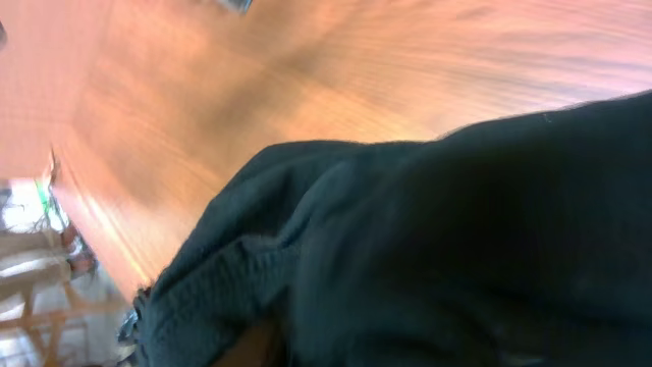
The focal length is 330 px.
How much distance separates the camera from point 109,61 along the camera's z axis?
62.4 centimetres

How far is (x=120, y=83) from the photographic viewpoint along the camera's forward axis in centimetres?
59.5

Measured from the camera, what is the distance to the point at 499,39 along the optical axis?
28.7 cm

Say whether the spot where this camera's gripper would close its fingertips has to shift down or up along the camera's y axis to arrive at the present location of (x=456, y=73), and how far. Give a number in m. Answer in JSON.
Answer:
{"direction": "up", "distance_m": 0.134}

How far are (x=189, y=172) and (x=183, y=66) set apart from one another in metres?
0.168

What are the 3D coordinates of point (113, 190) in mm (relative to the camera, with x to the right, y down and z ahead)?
(-368, 14, 576)

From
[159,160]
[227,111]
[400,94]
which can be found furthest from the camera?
[159,160]

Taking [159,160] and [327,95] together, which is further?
[159,160]

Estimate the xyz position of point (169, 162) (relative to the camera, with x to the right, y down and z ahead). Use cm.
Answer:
(-23.4, -3.0, 50.2)

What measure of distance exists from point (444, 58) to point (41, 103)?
29.11 inches

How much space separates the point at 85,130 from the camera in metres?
0.648

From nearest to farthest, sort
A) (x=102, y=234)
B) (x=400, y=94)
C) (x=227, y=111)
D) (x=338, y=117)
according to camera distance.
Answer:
1. (x=400, y=94)
2. (x=338, y=117)
3. (x=227, y=111)
4. (x=102, y=234)

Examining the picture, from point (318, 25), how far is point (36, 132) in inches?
25.12

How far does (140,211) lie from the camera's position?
20.88 inches

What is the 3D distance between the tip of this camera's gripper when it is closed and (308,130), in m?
0.299

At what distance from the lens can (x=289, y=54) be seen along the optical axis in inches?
15.87

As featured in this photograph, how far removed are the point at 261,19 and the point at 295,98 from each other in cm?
13.1

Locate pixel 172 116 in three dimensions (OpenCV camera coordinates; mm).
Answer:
(-232, -101, 508)

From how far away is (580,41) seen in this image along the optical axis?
0.257 m

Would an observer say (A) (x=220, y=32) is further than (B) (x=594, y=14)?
Yes

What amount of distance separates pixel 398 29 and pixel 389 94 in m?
0.068

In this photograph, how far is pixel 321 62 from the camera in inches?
14.89

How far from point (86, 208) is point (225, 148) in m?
0.375

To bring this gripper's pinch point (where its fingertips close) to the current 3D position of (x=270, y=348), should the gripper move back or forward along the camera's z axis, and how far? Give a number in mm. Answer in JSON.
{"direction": "back", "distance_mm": 34}

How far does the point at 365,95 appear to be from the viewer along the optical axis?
1.138 ft

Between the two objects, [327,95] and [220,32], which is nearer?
[327,95]

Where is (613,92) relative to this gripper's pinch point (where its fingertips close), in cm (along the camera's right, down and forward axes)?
(21.7, -10.2, 14.9)
